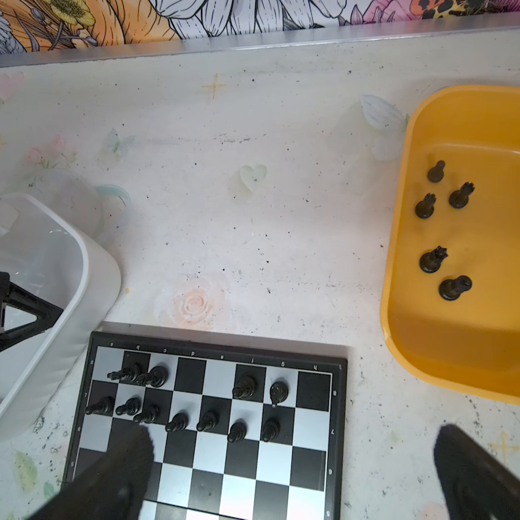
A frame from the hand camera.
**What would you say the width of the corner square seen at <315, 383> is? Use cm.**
I'd estimate 3 centimetres.

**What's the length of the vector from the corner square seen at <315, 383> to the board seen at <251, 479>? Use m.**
About 0.10 metres apart.

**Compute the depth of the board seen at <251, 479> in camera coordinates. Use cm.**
About 27 centimetres from the camera.

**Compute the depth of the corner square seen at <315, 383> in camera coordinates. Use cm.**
It's 28 centimetres away.

